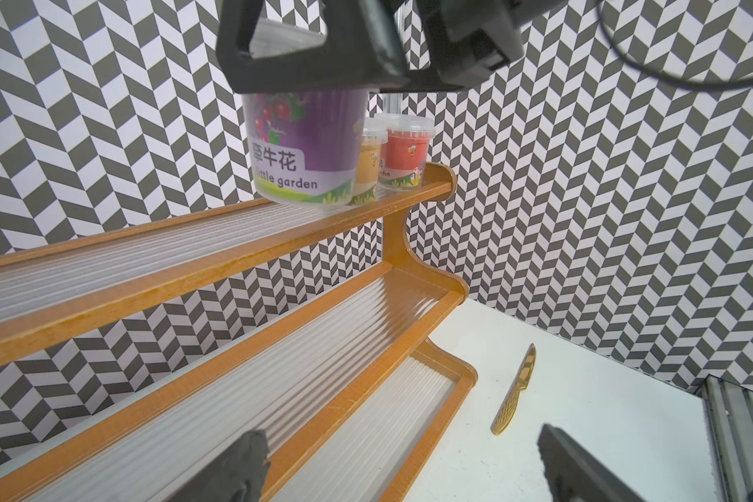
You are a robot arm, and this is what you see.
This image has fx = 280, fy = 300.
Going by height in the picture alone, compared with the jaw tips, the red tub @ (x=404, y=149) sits higher.
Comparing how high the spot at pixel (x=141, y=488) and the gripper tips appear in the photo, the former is lower.
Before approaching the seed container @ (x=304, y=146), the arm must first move 1.4in left and 3.0in up.
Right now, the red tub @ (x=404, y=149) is 10.0in from the gripper tips.
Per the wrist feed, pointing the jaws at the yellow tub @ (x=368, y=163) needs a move up.
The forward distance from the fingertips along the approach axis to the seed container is 3.1in.
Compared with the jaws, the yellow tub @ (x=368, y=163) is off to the left.
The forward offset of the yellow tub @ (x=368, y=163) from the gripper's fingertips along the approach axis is 7.8in.
